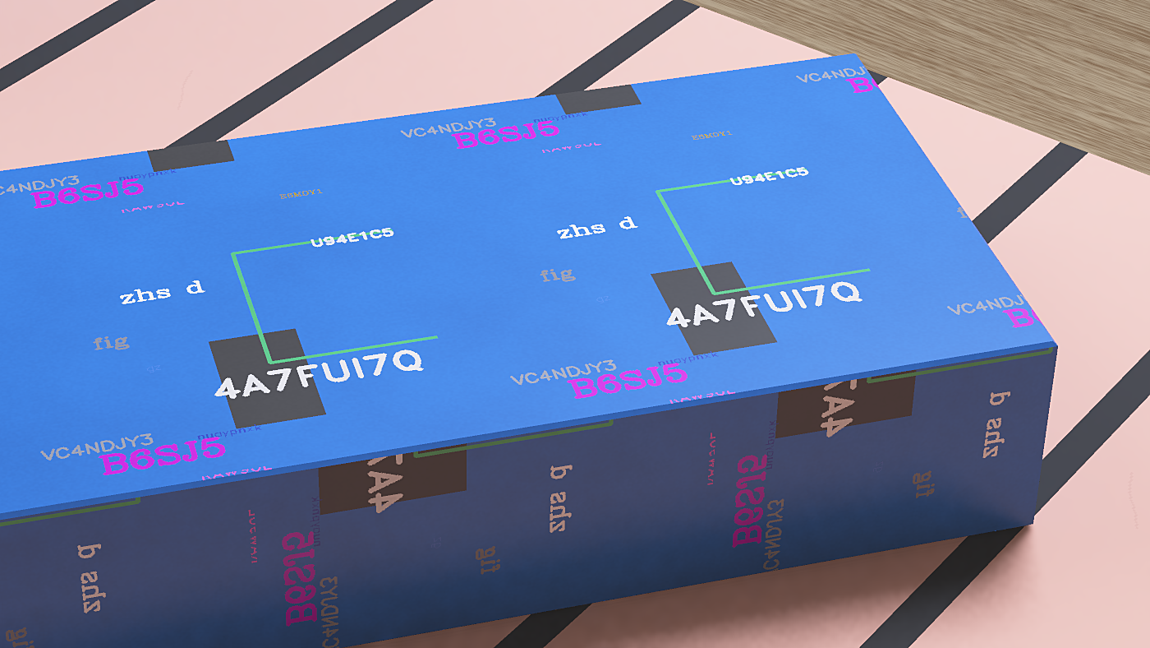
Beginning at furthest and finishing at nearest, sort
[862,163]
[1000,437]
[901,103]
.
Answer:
[901,103], [862,163], [1000,437]

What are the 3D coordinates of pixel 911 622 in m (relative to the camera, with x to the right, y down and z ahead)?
(0.064, 0.057, 0.578)

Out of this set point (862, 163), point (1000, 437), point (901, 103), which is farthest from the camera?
point (901, 103)

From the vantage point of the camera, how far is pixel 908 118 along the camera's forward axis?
722mm

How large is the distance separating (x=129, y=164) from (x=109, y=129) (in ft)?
0.32

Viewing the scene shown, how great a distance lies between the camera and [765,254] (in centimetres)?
59.7

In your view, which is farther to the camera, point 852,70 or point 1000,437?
point 852,70

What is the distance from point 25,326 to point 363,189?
78 millimetres

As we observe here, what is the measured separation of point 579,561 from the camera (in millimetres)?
573

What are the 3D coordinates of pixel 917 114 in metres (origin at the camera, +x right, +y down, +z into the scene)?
(0.081, -0.050, 0.724)

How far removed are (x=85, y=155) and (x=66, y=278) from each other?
0.12 meters

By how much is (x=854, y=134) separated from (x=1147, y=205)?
3.78 inches

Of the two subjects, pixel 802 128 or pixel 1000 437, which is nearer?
pixel 1000 437

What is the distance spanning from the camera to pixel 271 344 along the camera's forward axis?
0.57 meters

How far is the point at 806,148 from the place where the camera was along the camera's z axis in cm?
62.8

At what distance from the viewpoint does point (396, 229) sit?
60.1 centimetres

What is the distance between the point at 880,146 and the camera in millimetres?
629

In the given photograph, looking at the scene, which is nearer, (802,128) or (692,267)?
(692,267)

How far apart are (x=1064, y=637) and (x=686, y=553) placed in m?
0.07

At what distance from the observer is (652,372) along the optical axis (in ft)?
1.85

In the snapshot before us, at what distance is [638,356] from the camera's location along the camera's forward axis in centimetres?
56.9

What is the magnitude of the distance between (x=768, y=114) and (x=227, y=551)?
16.1 cm

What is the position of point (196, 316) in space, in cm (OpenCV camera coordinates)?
(-7.2, -0.1, 57.7)
